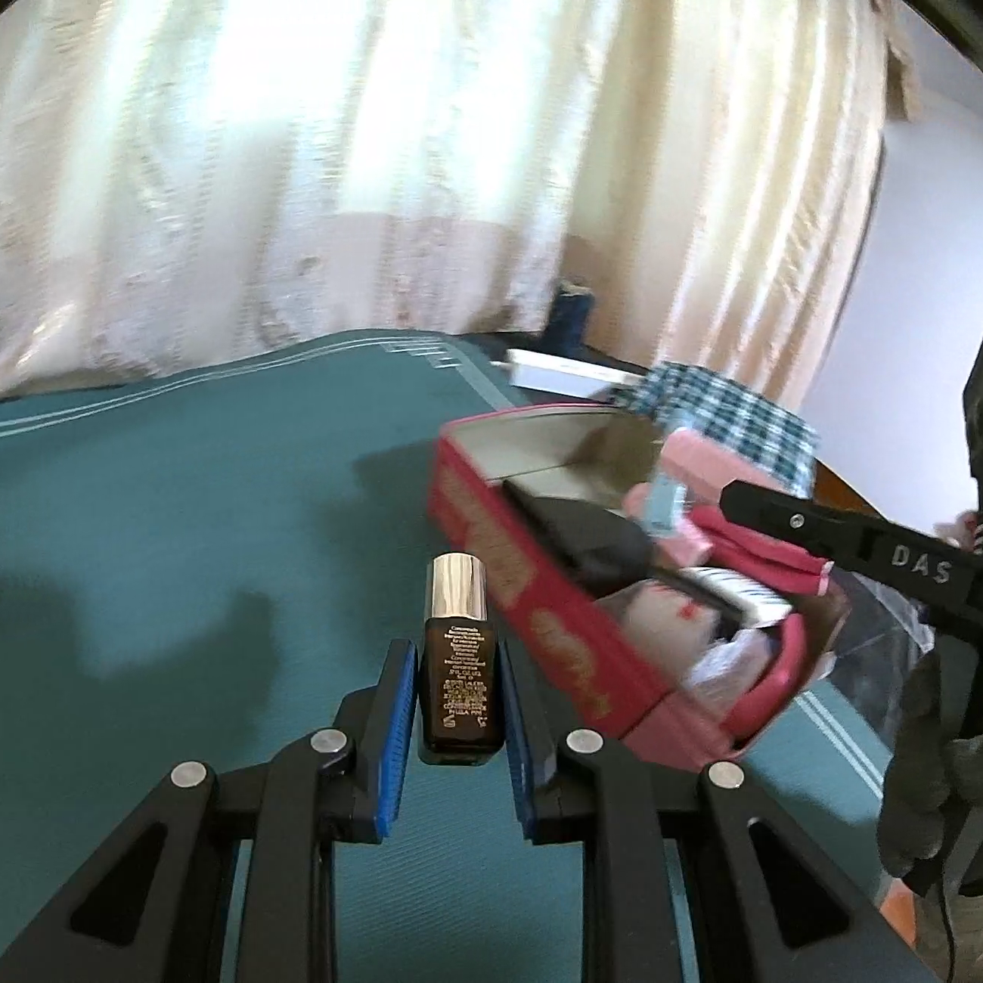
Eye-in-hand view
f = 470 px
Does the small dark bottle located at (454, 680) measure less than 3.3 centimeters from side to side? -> Yep.
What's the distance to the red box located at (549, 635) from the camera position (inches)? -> 8.8 inches.
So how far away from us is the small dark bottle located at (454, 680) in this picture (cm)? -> 10.6 centimeters.
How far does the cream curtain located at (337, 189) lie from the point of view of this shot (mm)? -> 352 millimeters.
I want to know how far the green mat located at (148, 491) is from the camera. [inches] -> 10.9 inches.
